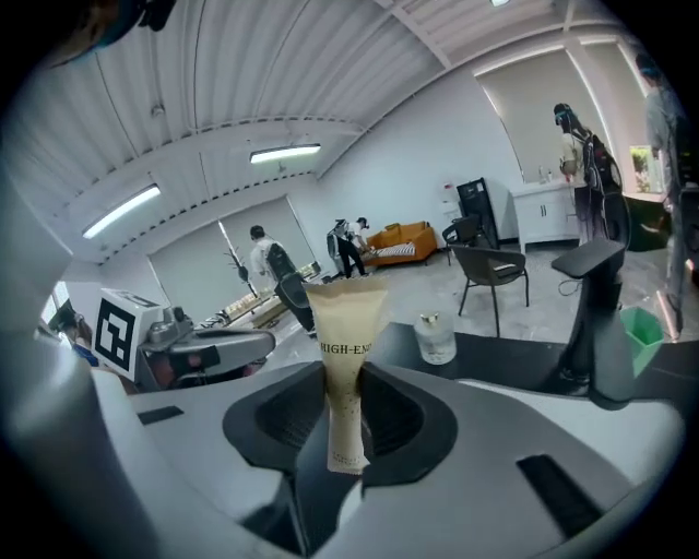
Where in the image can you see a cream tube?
[347, 349]

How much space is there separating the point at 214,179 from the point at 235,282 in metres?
2.052

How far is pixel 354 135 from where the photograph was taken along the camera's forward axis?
258.3 centimetres

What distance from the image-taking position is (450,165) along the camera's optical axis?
195.9 centimetres

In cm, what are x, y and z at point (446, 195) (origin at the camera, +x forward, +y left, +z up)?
(207.9, -148.7, 125.8)

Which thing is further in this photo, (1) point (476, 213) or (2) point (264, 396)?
(1) point (476, 213)

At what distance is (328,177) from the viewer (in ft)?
12.277

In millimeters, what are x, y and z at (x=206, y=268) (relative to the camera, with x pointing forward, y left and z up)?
(2841, 2895, 261)

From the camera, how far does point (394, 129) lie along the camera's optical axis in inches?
85.54

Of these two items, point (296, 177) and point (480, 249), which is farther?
point (296, 177)

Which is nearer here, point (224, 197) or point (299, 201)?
point (224, 197)

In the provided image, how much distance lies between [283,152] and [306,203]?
1948 millimetres

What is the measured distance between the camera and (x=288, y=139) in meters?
2.136

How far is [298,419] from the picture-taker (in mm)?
80

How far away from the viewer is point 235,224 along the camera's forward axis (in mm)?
3125

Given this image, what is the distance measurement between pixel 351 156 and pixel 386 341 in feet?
12.570

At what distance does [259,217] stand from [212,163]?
5.579 ft

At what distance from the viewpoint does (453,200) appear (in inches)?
79.77
